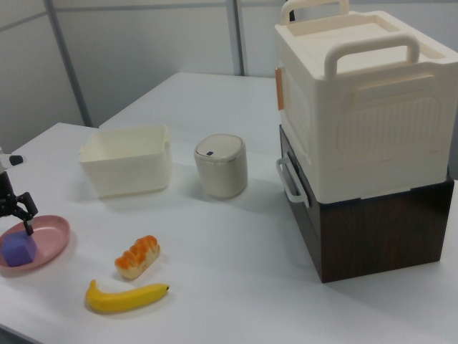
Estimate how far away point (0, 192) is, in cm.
102.4
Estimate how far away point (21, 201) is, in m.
1.048
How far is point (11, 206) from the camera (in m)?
1.050
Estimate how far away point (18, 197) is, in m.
1.053
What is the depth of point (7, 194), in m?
1.040
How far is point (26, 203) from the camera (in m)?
1.050
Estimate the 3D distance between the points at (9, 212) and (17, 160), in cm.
12.6
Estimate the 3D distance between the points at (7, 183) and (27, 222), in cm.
10.7
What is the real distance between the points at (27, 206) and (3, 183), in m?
0.077
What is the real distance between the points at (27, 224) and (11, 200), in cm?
7.1
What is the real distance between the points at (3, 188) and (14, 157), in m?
0.079
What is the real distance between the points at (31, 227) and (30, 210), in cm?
4.7
